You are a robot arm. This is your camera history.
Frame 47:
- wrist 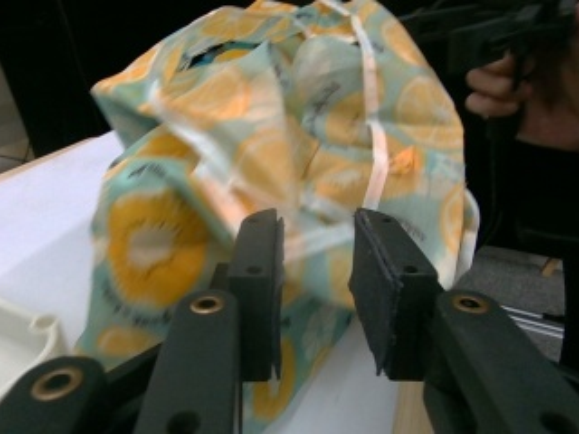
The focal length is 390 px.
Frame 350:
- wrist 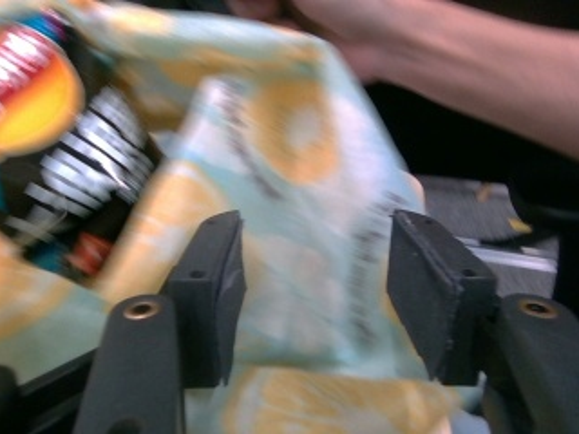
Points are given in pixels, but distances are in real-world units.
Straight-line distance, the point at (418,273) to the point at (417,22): 20 centimetres.
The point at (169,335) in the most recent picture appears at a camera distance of 6 centimetres.
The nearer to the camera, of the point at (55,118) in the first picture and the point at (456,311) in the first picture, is the point at (456,311) in the first picture.
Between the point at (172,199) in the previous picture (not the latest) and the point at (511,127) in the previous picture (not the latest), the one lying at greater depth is the point at (511,127) in the previous picture (not the latest).
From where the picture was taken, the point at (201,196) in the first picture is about 15 centimetres away.
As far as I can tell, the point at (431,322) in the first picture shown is 7 centimetres from the camera.
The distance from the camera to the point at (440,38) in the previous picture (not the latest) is 29 centimetres.
